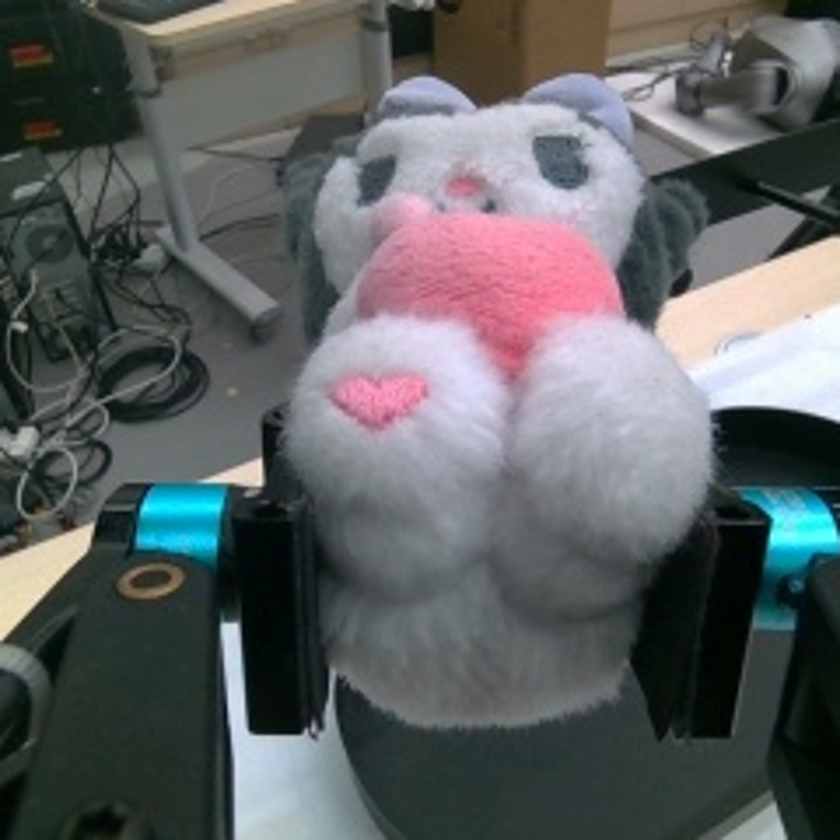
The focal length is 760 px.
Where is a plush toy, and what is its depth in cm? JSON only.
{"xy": [498, 432], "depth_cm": 7.2}
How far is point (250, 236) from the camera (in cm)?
200.1
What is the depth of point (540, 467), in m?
0.069
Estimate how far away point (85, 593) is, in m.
0.069
